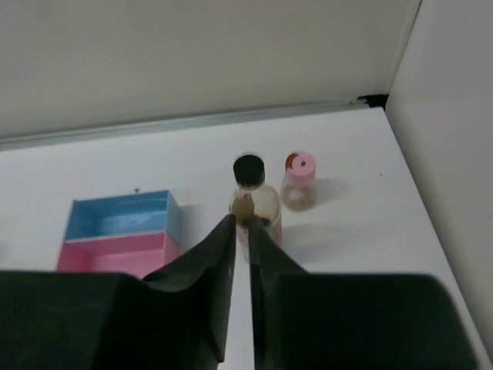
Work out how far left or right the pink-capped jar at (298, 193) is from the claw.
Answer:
Right: 7.9 cm
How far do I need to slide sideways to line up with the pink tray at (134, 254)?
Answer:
Left: 19.7 cm
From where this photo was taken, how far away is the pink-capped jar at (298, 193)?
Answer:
50.4 cm
